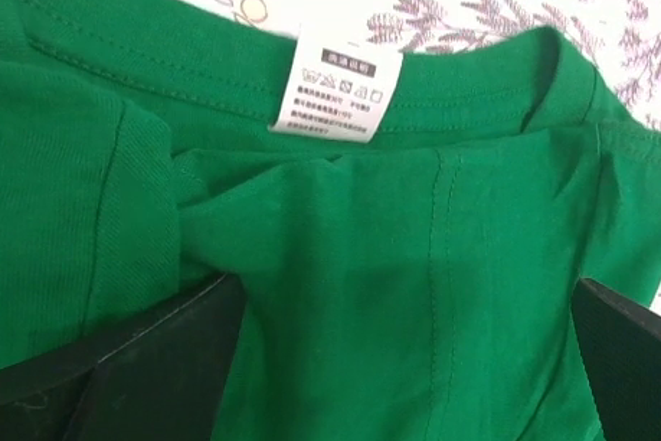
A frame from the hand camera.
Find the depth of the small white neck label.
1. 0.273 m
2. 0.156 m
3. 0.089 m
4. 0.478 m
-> 2
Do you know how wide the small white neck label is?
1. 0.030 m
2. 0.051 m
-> 1
